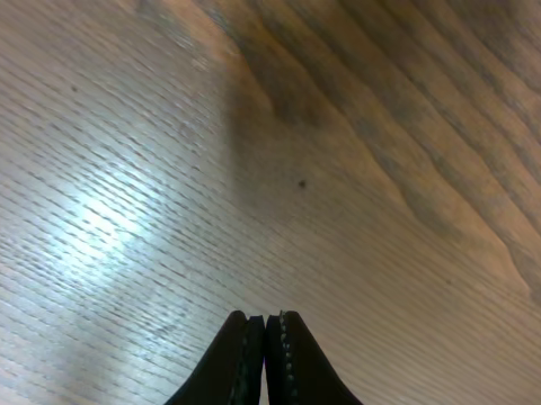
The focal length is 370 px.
Q1. Checking: how far is the point at (370, 43) from my camera right now in inches? Number only.
A1. 5.4

Q2. closest to cam between the point at (307, 73) and the point at (302, 297)?
A2. point at (307, 73)

Q3. In this picture, how far from the camera is the point at (409, 34) in inches? Number only.
A3. 5.4

Q4. At what distance from the camera does the point at (94, 388) appear in inches? Number only.
A4. 6.8

Q5. Say how far the point at (307, 73) is from the point at (370, 43). Answer in inches. Number only.
A5. 1.0

Q6. Any idea how far the point at (516, 146) is from the point at (94, 388) in inches? Number only.
A6. 8.8

Q7. What's the as-the-crow-flies distance from the point at (409, 34) to the point at (375, 264) in inches? Number only.
A7. 3.8

